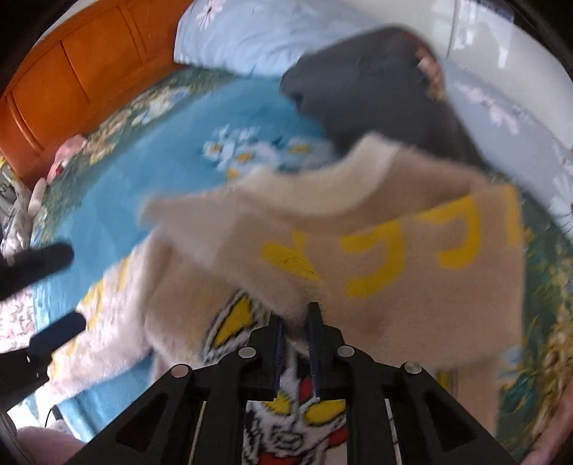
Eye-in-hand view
The distance from the camera to point (257, 437) is 112 millimetres.
The distance from the camera to point (309, 132) is 282 millimetres.
The distance from the camera to point (314, 87) is 166 millimetres.
The distance from the camera to point (309, 258) is 145 millimetres.
The distance from the camera to point (347, 323) is 129 millimetres.
The distance from the camera to point (251, 162) is 264 millimetres.
